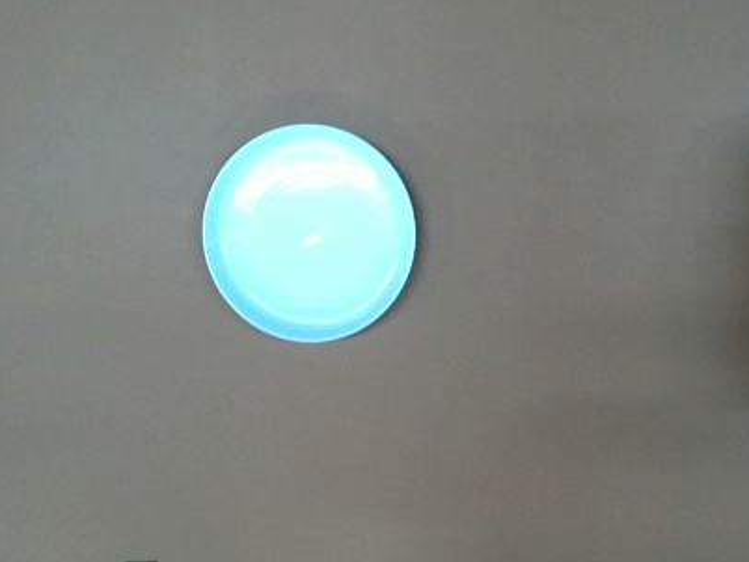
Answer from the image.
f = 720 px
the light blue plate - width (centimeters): 18.4
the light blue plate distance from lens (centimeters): 62.9
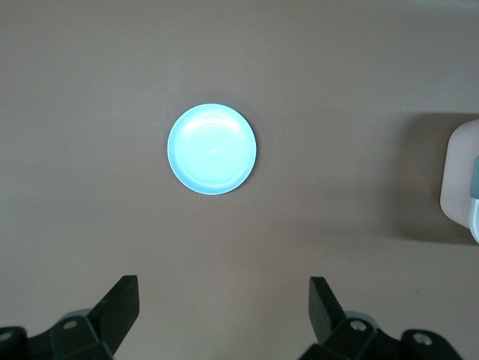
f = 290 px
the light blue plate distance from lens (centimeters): 60.5
